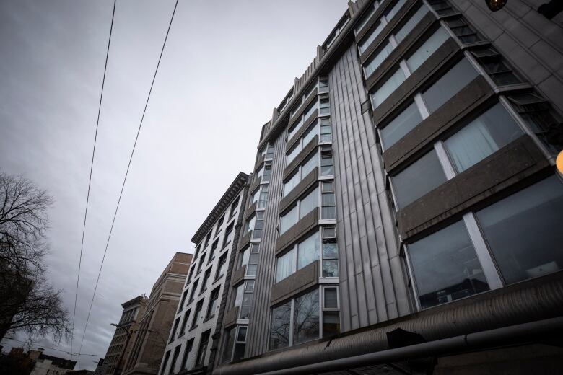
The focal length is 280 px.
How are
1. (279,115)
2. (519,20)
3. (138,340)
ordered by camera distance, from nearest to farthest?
(519,20)
(279,115)
(138,340)

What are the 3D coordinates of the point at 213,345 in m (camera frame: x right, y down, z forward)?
(-4.08, 9.48, 16.47)

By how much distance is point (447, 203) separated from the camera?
6.98 m

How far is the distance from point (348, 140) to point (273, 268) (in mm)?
7533

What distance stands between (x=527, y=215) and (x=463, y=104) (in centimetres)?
373

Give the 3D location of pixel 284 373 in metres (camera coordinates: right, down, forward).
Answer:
(0.07, 4.97, 7.33)

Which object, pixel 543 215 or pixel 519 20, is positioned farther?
pixel 519 20

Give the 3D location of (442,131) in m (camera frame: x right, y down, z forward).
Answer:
(4.75, -1.65, 8.09)

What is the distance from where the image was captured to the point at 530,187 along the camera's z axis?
227 inches

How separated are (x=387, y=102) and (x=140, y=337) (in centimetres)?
4084

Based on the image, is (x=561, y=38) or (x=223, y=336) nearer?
(x=561, y=38)

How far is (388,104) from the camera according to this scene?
431 inches

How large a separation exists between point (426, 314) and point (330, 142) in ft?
34.1

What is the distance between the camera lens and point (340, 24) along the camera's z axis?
74.7 feet

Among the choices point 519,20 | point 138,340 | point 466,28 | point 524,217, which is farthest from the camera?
point 138,340

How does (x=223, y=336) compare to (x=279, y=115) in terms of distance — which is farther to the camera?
(x=279, y=115)

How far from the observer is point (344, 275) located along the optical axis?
389 inches

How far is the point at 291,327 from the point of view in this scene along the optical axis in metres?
10.8

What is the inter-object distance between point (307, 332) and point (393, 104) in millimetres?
9175

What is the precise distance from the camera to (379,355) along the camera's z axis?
17.3 feet

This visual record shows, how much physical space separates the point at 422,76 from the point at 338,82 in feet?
29.5

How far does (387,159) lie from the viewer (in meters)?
9.67

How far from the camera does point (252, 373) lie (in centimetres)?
1053
